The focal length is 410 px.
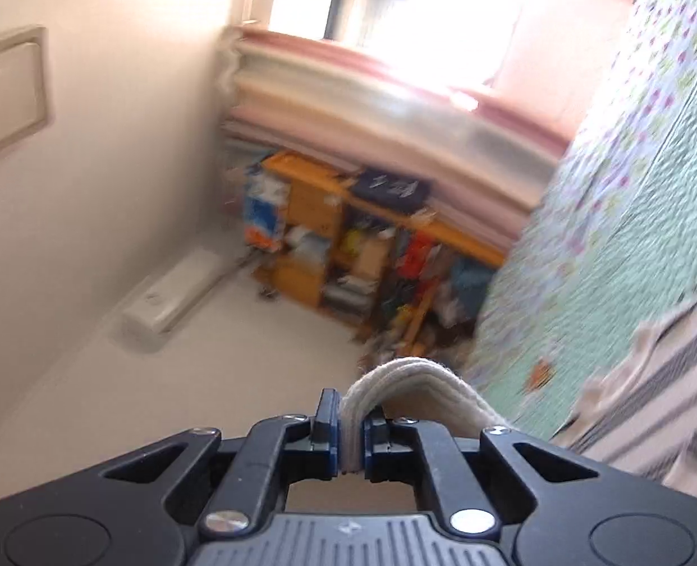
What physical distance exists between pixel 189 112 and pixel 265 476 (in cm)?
278.5

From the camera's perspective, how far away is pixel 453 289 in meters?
2.424

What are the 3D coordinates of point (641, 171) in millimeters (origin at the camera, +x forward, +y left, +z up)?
(549, -479, 188)

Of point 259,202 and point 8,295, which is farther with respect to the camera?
point 259,202

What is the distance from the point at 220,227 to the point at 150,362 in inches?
53.56

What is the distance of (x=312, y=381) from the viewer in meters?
2.573

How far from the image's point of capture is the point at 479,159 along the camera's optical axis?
2.175 m

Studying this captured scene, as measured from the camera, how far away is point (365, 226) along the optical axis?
100.90 inches

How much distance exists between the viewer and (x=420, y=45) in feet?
7.123

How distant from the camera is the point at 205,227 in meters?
3.233

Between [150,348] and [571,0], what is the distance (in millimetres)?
3177

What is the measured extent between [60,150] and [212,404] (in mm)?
1618

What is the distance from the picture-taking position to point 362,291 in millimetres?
2733

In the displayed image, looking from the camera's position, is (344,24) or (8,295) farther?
(344,24)

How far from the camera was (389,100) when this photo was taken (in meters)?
2.258

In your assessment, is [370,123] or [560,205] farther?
[370,123]

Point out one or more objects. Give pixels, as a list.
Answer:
- hem (407, 377)

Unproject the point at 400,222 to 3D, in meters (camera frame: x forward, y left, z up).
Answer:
(2.334, -0.294, 0.341)
